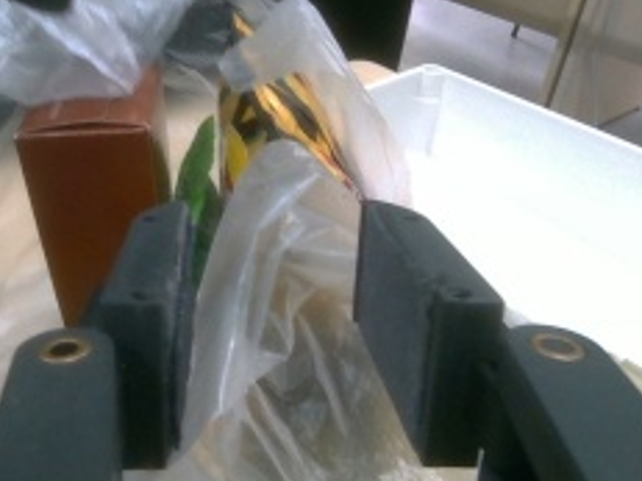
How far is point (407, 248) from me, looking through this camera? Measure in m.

0.090 m

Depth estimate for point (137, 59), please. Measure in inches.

8.9 in

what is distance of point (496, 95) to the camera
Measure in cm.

50.1 cm

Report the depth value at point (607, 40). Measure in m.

1.626 m

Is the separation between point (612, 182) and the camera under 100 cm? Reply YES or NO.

YES

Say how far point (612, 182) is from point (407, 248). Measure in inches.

16.5 in

